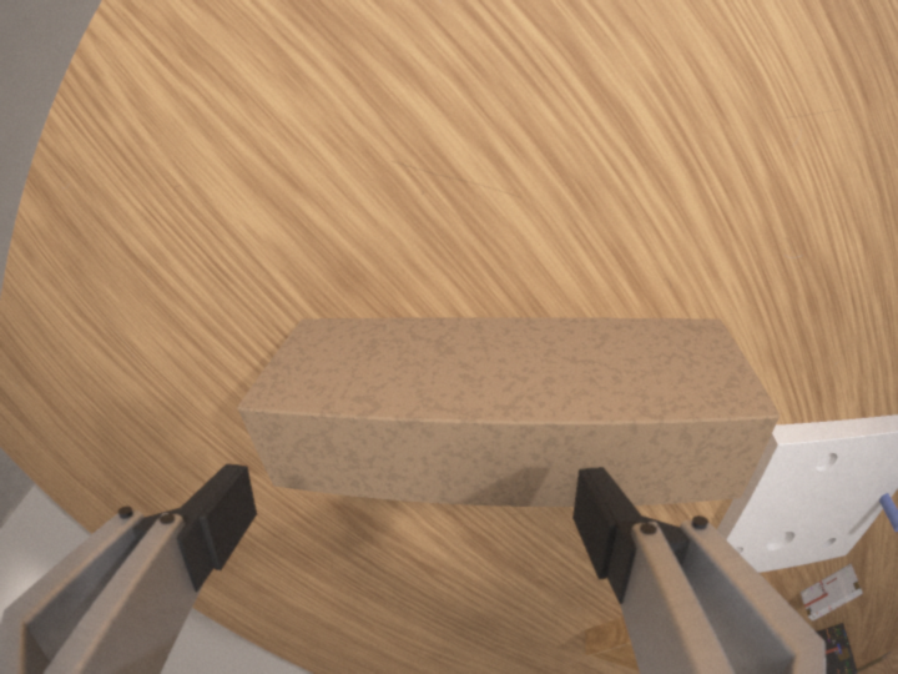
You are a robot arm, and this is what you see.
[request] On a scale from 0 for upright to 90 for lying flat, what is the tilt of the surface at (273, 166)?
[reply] 90 degrees
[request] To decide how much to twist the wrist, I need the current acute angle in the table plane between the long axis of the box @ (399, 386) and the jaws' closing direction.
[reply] 4 degrees
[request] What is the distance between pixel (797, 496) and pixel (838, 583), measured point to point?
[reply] 0.23 meters
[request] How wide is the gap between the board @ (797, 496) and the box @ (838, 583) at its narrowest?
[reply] 0.07 meters
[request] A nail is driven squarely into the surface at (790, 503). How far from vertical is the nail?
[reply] 0 degrees
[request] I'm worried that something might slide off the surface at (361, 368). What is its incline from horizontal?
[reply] 90 degrees
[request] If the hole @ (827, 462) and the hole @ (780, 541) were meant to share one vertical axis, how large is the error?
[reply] 0.09 meters
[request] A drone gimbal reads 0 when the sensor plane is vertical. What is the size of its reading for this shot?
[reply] 57 degrees
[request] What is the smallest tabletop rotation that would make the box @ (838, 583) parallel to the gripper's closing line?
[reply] 48 degrees
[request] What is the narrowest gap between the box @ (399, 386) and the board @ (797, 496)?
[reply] 0.06 meters
